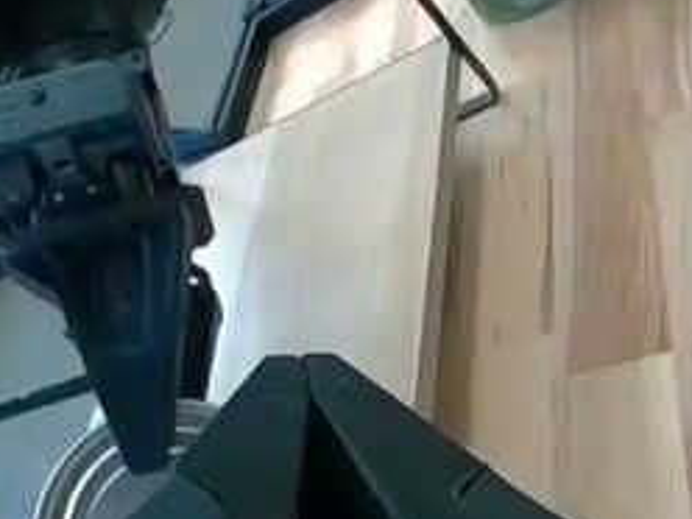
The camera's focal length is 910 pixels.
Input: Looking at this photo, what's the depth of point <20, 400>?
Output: 257.5cm.
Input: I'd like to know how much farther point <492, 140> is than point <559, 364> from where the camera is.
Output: 10.9cm.
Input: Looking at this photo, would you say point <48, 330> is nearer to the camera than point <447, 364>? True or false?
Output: False.
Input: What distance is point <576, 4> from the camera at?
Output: 48.4cm.
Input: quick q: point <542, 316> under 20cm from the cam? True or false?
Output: False.
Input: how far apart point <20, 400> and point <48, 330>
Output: 25.4cm.
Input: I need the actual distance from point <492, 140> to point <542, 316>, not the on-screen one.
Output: 12.2cm.
